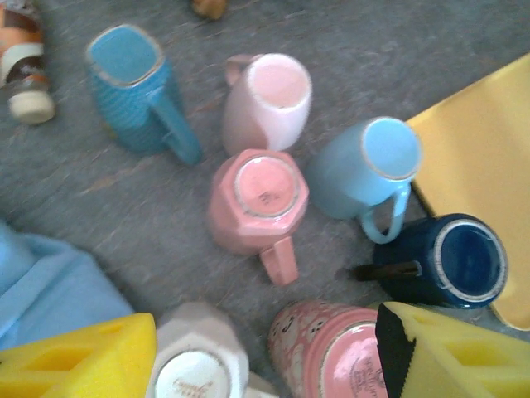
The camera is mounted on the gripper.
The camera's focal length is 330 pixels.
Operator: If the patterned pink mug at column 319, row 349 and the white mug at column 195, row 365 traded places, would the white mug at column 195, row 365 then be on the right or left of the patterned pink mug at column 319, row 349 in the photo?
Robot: right
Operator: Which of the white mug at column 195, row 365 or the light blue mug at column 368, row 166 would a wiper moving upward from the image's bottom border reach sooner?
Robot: the white mug
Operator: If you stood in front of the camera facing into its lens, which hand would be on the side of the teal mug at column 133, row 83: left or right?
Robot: right
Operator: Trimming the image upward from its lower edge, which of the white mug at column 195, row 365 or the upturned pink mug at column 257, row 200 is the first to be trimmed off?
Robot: the white mug
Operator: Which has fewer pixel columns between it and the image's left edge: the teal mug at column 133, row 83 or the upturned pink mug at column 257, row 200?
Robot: the teal mug
